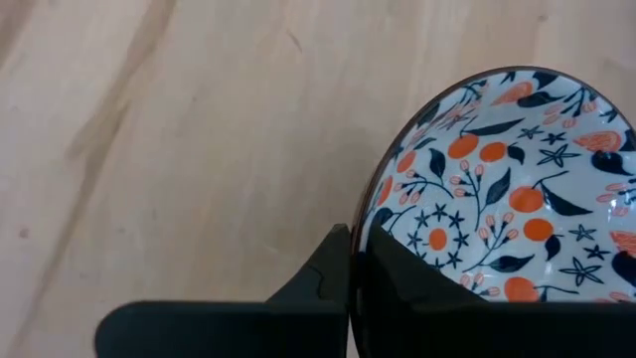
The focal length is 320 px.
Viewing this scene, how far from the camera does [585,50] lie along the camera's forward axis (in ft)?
0.68

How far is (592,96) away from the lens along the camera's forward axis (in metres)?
0.10

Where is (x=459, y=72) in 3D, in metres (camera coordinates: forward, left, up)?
(0.180, -0.079, 0.061)

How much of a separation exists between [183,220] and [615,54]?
28.5cm

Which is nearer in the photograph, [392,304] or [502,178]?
[392,304]

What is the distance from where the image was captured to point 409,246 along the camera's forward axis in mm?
132

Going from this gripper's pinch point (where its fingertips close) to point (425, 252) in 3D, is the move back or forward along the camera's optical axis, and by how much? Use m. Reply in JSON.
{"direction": "forward", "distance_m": 0.026}

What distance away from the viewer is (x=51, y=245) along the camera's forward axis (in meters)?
0.12

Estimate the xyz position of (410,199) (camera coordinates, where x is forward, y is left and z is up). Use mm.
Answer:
(130, -37, -7)

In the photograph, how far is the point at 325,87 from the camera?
0.522ft

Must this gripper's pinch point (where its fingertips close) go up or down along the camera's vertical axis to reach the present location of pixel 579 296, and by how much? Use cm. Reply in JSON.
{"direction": "down", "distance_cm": 2.8}

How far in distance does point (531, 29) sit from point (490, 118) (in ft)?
0.41

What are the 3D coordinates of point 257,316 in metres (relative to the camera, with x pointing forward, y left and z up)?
(0.035, 0.007, -0.015)

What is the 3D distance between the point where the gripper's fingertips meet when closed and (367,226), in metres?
0.02

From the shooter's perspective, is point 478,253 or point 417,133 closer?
point 417,133

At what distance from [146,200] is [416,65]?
14.9cm

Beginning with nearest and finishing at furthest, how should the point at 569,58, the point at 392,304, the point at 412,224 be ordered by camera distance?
the point at 392,304 < the point at 412,224 < the point at 569,58

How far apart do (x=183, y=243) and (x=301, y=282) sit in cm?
8.6

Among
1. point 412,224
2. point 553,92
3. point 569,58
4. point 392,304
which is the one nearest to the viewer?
point 392,304

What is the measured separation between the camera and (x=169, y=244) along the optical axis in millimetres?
132

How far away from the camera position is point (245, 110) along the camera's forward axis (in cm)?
14.8

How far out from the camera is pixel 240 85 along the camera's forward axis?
149 millimetres

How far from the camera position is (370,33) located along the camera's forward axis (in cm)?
16.9

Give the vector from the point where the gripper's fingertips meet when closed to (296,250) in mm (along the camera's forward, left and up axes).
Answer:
(36, 21, -12)

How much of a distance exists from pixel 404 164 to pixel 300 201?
51 millimetres

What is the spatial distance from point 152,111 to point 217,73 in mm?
33
